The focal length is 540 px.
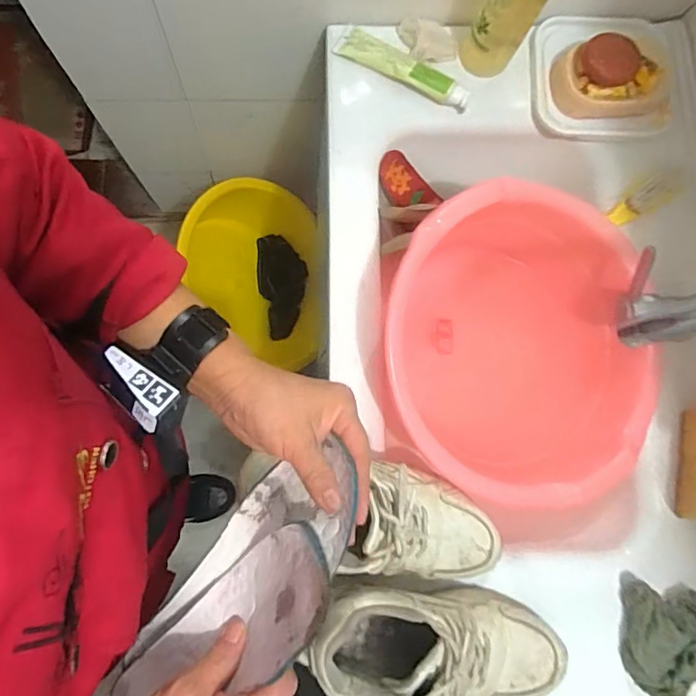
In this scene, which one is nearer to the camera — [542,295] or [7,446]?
[7,446]

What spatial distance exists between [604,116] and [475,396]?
1.278 ft

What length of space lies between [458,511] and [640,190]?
0.442 m

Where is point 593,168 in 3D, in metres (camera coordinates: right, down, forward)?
(0.319, -0.242, 0.733)

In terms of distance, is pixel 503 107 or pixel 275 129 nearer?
pixel 503 107

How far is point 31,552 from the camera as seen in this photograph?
0.229 m

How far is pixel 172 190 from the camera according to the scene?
1179mm

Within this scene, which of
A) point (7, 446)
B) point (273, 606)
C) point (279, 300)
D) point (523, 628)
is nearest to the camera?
point (7, 446)

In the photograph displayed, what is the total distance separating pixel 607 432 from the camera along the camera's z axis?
665 millimetres

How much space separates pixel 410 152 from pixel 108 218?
476 millimetres

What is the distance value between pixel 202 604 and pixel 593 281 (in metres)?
0.567

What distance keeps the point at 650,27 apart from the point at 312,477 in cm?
74.9

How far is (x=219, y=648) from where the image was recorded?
384mm

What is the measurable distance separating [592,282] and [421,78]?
33.0 cm

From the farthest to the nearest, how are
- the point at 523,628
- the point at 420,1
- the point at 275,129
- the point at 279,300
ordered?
the point at 279,300 > the point at 275,129 > the point at 420,1 > the point at 523,628

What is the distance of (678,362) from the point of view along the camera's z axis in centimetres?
67.8

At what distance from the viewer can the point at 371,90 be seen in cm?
67.9

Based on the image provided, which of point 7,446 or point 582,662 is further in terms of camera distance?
point 582,662

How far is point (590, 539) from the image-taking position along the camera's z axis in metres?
0.672

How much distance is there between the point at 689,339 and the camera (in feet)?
2.192

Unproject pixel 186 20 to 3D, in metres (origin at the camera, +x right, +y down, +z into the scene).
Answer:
(-0.224, -0.457, 0.674)

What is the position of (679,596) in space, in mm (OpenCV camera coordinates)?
(338, 251, 647)

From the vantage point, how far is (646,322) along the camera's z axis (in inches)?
16.88
